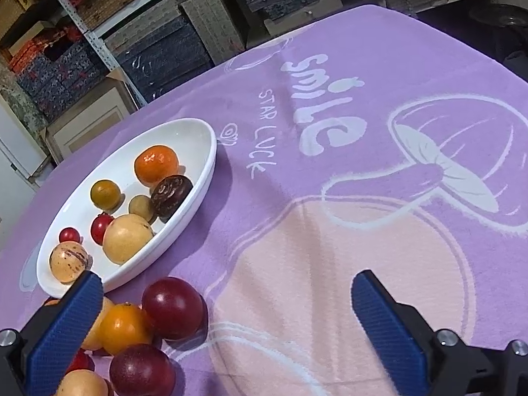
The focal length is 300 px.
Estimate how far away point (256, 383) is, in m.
0.137
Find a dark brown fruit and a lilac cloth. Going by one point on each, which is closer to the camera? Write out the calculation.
Dark brown fruit: pixel (171, 190), depth ≈ 26.5 cm
Lilac cloth: pixel (416, 164), depth ≈ 18.6 cm
Comparison: 18.6 < 26.5
Closer: lilac cloth
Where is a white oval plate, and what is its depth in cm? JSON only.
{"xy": [191, 137], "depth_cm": 34.8}
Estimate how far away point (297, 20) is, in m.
1.092
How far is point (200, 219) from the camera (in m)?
0.265
